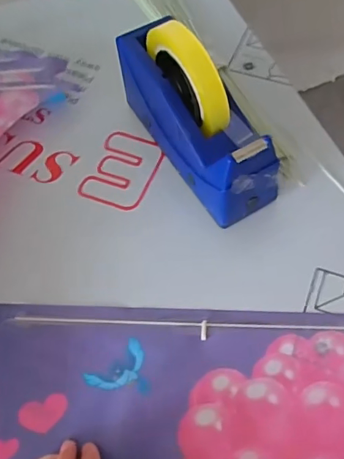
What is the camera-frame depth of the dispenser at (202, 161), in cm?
46.3
